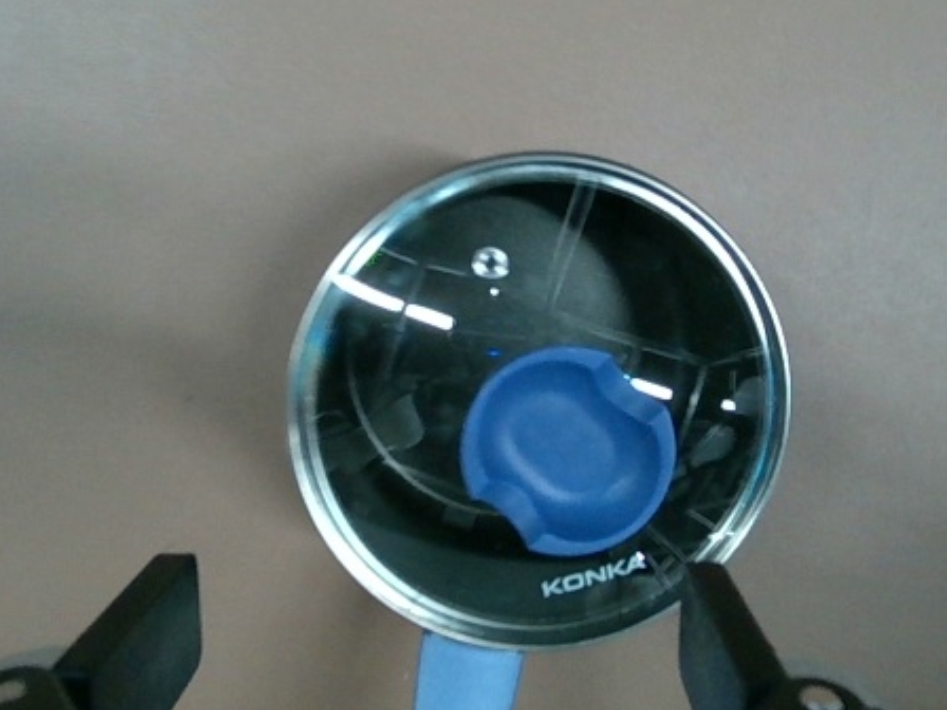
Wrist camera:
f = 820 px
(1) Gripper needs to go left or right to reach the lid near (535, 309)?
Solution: right
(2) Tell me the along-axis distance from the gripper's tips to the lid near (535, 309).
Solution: 17.6 cm
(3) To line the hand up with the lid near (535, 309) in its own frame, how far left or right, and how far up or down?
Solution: right by 2.8 cm; up by 4.2 cm
